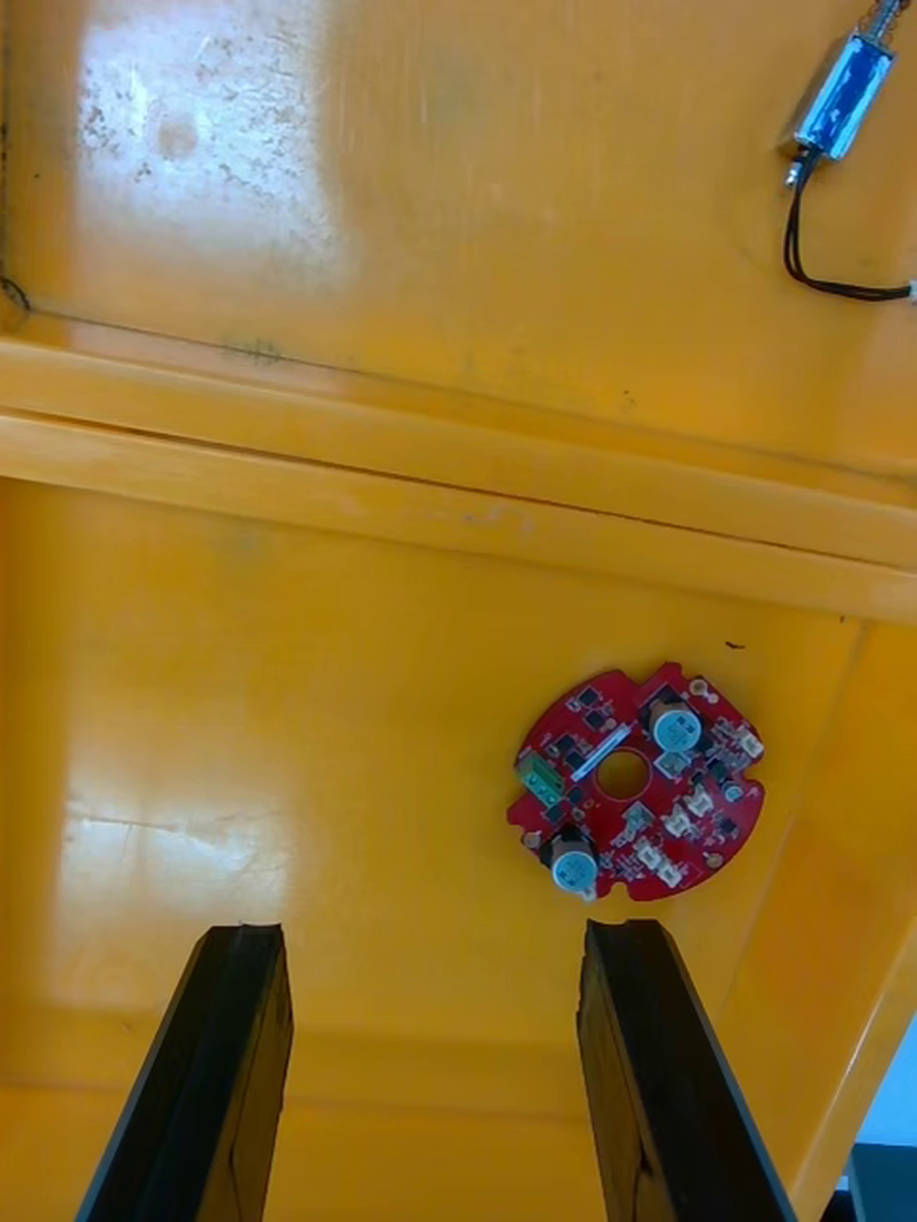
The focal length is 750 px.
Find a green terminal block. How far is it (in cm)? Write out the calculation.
Location: (549, 787)
Endpoints: (522, 760), (560, 798)
Size in pixels = √((560 - 522)² + (798 - 760)²) = 54 px
Real size ≈ 1.9 cm
Depth = focal length × real size / size in pixels = 750 × 1.9 / 54 = 26.4 cm
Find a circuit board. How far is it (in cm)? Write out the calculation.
Location: (696, 799)
Endpoints: (553, 871), (724, 699)
Size in pixels = √((724 - 553)² + (871 - 699)²) = 243 px
Real size ≈ 8.7 cm
Depth = focal length × real size / size in pixels = 750 × 8.7 / 243 = 26.9 cm
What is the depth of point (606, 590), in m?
0.26
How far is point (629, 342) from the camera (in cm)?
23.7
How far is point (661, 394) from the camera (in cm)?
24.2
